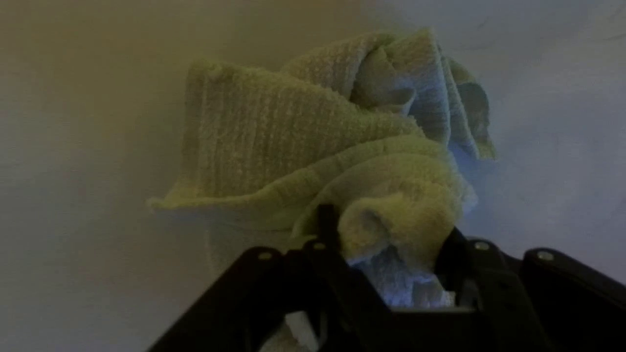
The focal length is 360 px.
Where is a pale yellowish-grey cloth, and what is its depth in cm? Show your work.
Pixel: (329, 131)
Edges: (186, 110), (466, 181)
Apparent size = √((466 − 186)² + (181 − 110)²) = 289 px
Actual size ≈ 12.9 cm
Depth = focal length × actual size / apparent size = 360 × 12.9 / 289 = 16.1 cm
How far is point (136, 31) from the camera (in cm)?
18.3
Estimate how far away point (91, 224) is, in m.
0.21
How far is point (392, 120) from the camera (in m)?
0.16
